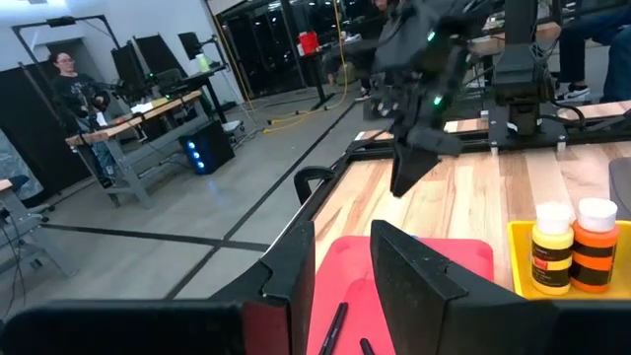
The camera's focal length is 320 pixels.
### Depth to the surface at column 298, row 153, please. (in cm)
343.5 centimeters

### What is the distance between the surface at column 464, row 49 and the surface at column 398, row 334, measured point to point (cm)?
38.5 centimeters

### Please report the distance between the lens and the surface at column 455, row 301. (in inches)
2.2 inches

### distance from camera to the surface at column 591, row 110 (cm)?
64.4 centimeters

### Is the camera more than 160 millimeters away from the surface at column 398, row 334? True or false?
false

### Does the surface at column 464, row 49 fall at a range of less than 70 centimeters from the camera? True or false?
true

